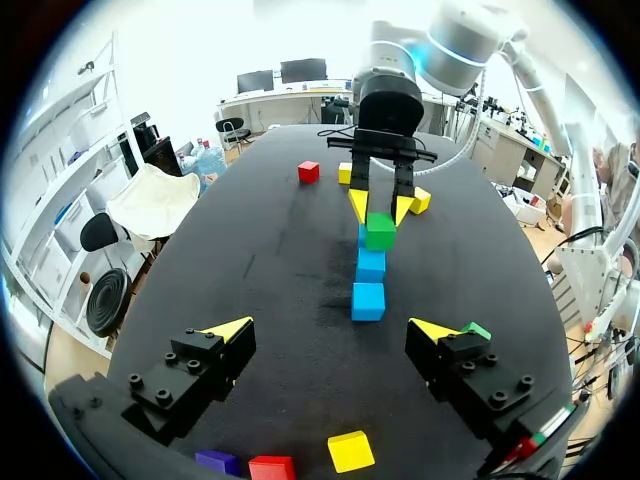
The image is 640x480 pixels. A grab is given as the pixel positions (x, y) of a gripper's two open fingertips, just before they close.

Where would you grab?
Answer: [[340, 306], [389, 306]]

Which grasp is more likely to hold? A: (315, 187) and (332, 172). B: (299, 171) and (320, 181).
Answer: B

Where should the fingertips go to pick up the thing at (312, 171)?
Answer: [[303, 184], [321, 170]]

